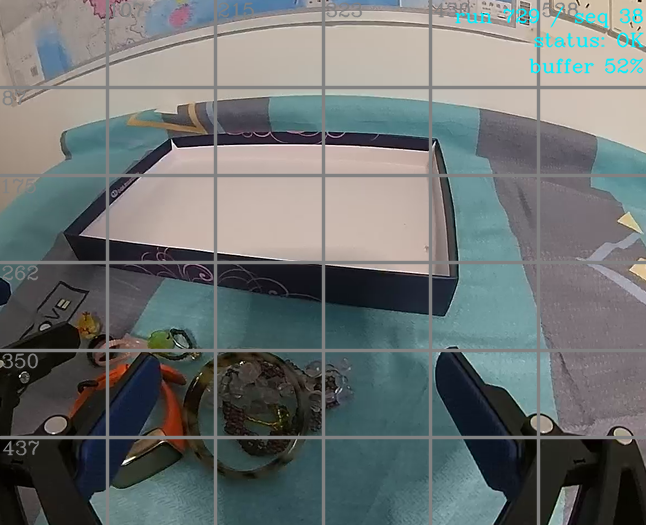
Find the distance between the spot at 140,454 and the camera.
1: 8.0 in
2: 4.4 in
2
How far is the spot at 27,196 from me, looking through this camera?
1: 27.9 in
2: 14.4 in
2
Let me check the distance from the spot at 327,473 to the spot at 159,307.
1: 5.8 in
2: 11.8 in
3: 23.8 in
1
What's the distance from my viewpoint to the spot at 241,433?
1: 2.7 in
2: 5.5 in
2
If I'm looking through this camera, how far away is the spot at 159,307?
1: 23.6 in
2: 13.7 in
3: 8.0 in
3
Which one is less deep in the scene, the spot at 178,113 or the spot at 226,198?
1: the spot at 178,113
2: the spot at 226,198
2
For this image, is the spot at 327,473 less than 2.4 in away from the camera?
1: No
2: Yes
1
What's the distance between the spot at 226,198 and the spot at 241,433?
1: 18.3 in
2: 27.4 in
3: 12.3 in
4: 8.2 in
4
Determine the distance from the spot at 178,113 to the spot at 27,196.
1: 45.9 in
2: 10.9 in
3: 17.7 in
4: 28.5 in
2
